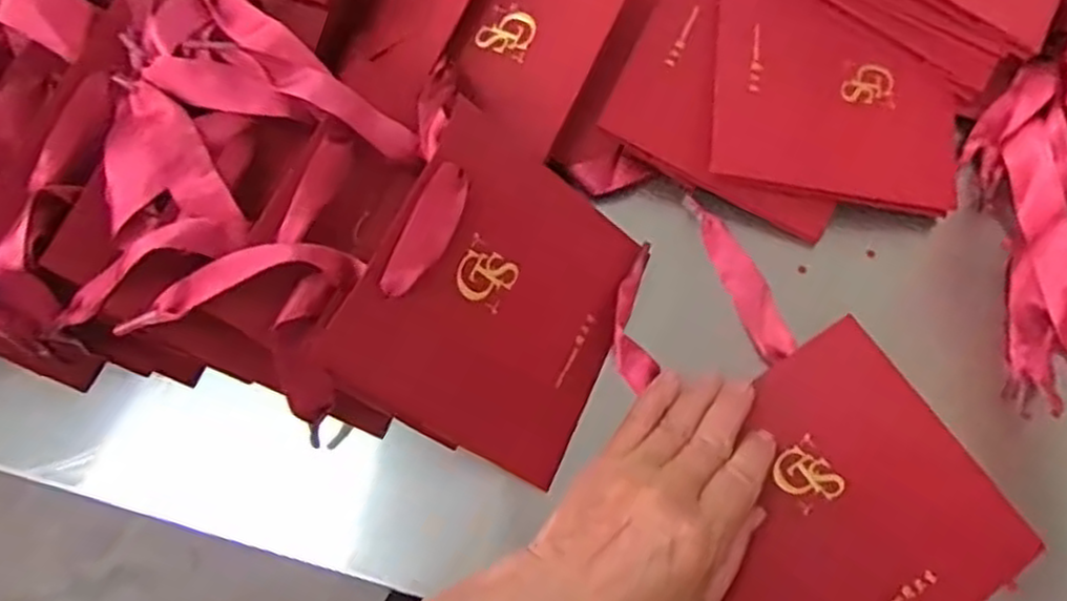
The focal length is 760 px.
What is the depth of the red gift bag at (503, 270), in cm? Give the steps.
Opposite edges: (566, 182), (421, 432)
True size ≈ 13.9 cm
Size in pixels = √((566 - 421)² + (432 - 182)²) = 289 px
Distance = focal length · true size / size in pixels = 760 · 13.9 / 289 = 36.6 cm
